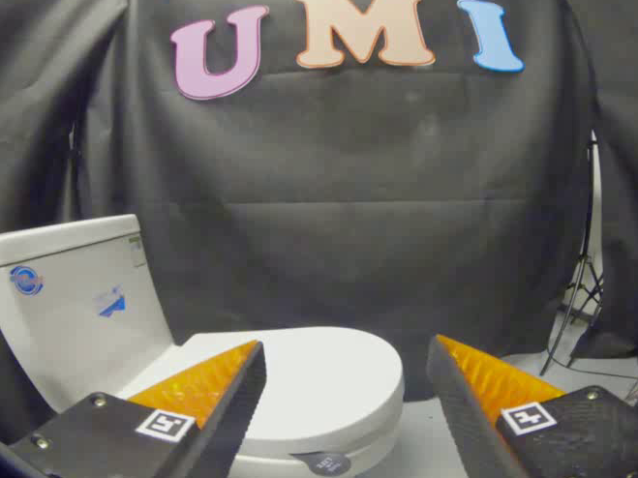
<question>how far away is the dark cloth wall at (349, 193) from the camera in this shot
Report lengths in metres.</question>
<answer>around 0.751 m</answer>
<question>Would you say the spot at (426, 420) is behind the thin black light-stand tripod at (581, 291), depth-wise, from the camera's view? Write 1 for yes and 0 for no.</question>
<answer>0</answer>
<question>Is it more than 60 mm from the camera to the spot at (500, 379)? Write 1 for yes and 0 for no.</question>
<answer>1</answer>
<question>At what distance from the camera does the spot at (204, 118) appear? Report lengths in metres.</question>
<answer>around 0.775 m</answer>
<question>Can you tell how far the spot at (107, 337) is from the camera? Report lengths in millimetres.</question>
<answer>around 425 mm</answer>
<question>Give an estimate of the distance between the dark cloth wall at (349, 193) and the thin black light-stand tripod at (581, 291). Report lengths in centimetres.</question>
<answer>around 93.7 cm</answer>
